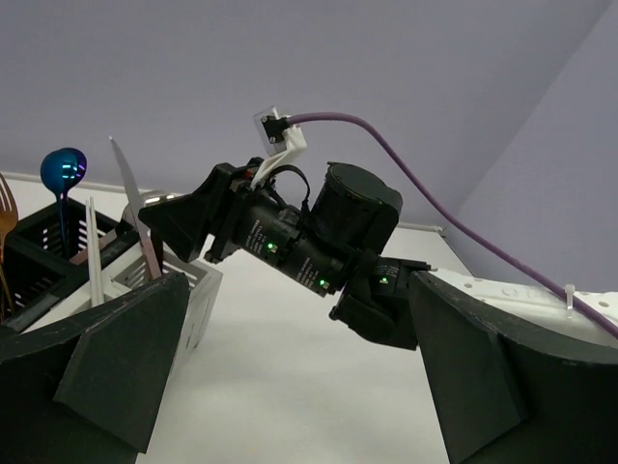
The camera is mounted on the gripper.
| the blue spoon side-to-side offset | Left 28cm. |
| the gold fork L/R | Left. |
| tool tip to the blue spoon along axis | 26cm. |
